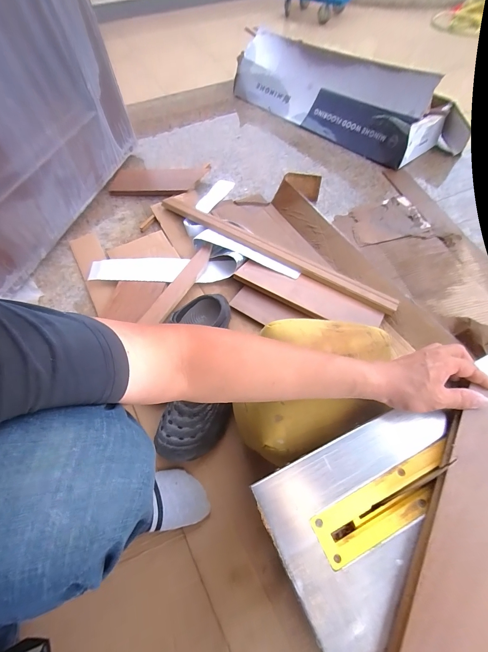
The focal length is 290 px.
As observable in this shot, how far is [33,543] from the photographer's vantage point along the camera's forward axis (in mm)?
157

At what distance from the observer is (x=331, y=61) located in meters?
1.287

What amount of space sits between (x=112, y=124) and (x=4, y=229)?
2.111 ft

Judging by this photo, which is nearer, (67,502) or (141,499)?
(67,502)

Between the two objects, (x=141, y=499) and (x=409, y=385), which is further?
(x=409, y=385)

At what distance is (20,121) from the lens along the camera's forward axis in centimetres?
77.2

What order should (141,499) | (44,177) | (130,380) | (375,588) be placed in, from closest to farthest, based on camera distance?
(141,499) → (130,380) → (375,588) → (44,177)

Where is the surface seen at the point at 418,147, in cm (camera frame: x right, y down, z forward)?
(70.6, -72.0, 118.5)

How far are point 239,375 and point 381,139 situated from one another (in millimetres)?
1303

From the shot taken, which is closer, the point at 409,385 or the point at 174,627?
the point at 409,385

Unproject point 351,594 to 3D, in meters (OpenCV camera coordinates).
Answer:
(0.106, 0.265, 0.289)

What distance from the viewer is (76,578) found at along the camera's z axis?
17.4cm

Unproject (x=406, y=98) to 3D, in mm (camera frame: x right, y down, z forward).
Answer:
(598, -834, 1075)

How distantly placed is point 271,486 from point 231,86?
1.955 metres

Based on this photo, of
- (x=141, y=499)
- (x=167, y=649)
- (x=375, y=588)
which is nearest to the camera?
(x=141, y=499)

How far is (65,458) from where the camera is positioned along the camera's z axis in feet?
0.602

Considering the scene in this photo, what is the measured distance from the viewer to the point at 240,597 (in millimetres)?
494

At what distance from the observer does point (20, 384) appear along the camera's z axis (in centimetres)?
18.9

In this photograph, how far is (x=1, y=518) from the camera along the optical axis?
156 millimetres

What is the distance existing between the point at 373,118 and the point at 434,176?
0.341 m

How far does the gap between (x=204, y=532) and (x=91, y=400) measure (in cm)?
45.8

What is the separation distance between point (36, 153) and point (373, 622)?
116.6 centimetres

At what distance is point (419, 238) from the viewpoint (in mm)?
949
